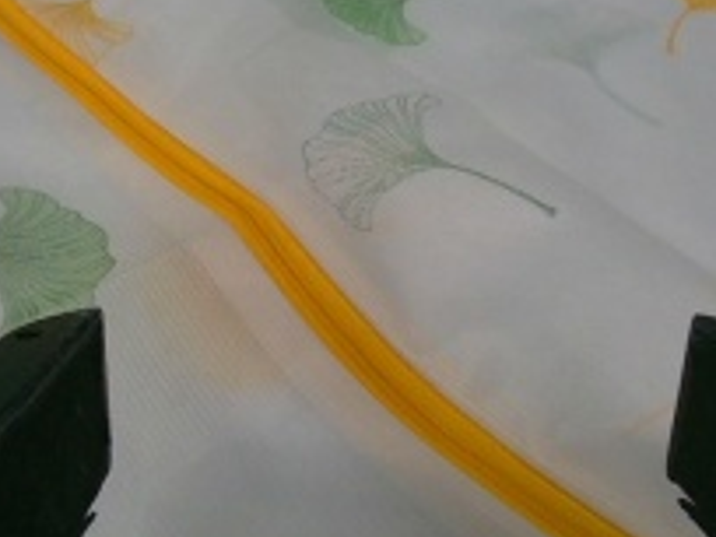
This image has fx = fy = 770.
In this photo, of the spot at pixel (x=145, y=345) and the spot at pixel (x=114, y=142), the one closer to the camera is the spot at pixel (x=145, y=345).
In the comparison between the spot at pixel (x=377, y=43) and the spot at pixel (x=682, y=289), the closer to the camera is the spot at pixel (x=682, y=289).
distance from the spot at pixel (x=377, y=43) to the spot at pixel (x=342, y=177) is roughly 6.1 centimetres
In camera coordinates, the spot at pixel (x=342, y=177) has a depth of 18.9 centimetres.
The range from the camera to the spot at pixel (x=486, y=363) is 15.6 centimetres.
